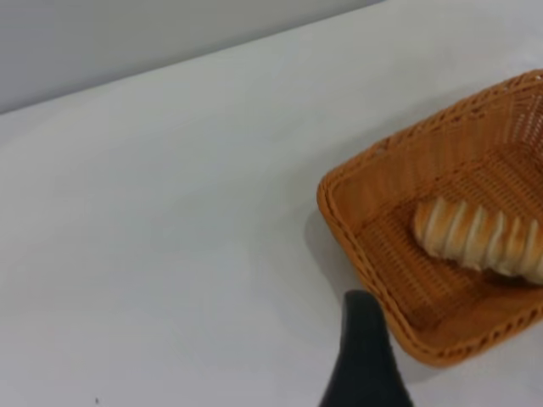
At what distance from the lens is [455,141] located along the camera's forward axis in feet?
1.79

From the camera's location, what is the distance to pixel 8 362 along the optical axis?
503 millimetres

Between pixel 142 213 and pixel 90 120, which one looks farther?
pixel 90 120

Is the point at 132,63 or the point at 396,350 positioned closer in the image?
the point at 396,350

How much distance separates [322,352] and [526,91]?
33.8 centimetres

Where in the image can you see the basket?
(356, 230)

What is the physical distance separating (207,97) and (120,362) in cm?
32.9

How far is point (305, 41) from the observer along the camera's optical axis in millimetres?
691

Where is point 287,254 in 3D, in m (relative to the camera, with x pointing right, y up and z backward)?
(0.010, -0.048, -0.550)

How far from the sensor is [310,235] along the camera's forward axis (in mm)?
560

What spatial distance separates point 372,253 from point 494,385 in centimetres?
16.4

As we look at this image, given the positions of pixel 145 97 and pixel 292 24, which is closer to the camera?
pixel 145 97

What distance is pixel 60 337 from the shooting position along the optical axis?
513mm

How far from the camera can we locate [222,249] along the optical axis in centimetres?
55.3

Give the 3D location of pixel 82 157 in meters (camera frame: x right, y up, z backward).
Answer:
(-0.227, 0.061, -0.610)

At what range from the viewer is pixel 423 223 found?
0.51 m

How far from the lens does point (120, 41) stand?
2.091 feet

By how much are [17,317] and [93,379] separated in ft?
0.34
